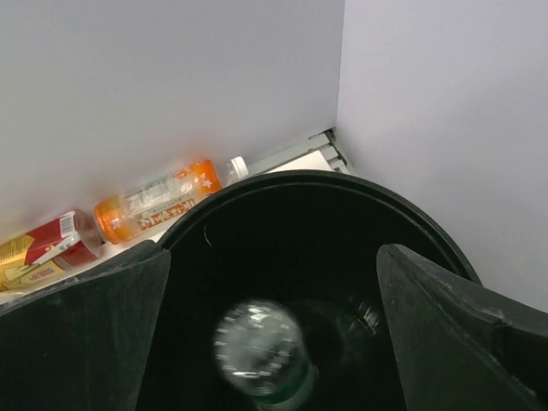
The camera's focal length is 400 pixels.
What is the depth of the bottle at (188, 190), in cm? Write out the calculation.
True size: about 21.7 cm
Opposite edges: (99, 228), (246, 166)
Size in pixels = sqrt((246 - 99)^2 + (228 - 166)^2) = 160 px
Distance from the camera = focal length * true size / size in pixels = 400 * 21.7 / 160 = 54.2 cm
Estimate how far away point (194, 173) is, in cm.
56.3
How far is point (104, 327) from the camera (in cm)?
9.7
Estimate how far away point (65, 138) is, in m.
0.454
